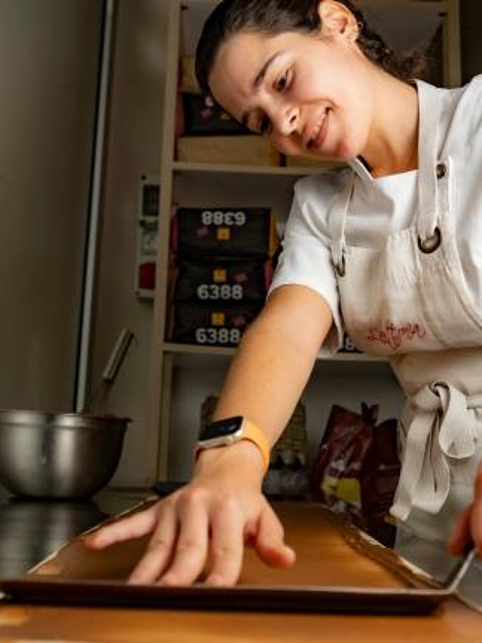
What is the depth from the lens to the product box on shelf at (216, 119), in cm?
198.0
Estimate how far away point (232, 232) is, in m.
1.945
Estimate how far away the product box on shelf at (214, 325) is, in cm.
191.0
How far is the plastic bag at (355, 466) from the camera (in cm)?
188.3
